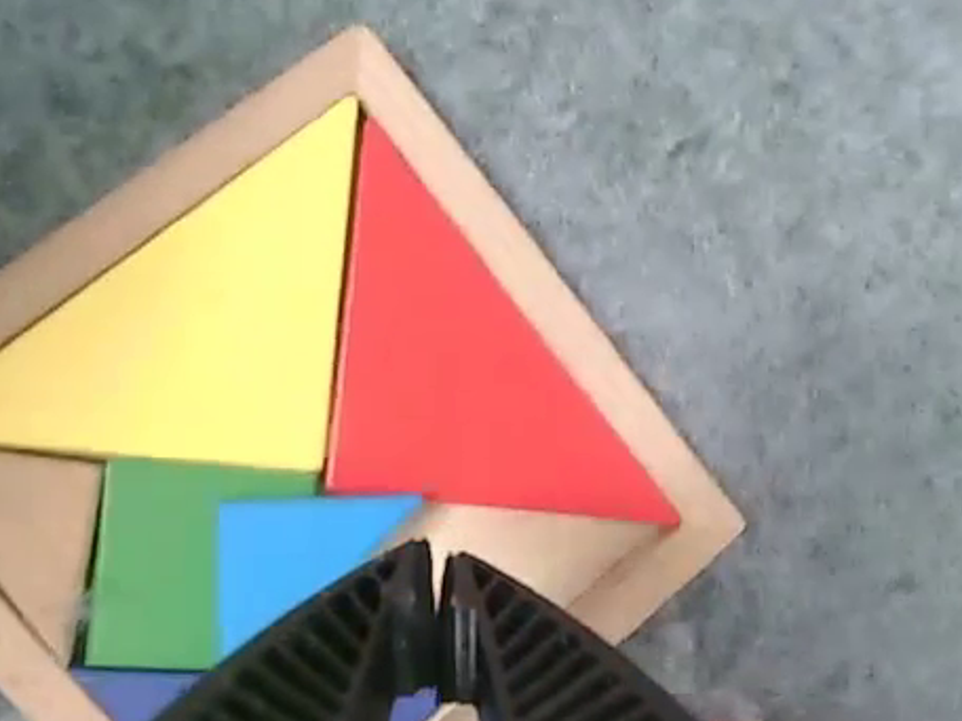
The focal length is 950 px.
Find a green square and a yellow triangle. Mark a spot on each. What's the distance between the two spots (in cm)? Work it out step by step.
Green square: pixel (155, 572), depth ≈ 16.5 cm
Yellow triangle: pixel (190, 355), depth ≈ 16.6 cm
Gap in the image plane ≈ 3.8 cm
Depth gap = 16.6 − 16.5 = 0.1 cm
Total distance = √(gap in the image plane² + depth gap²) = √(3.8² + 0.1²) = 3.8 cm
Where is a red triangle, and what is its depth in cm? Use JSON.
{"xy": [458, 407], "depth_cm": 17.7}
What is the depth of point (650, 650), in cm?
19.2
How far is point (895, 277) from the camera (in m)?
0.206
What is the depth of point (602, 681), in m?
0.102
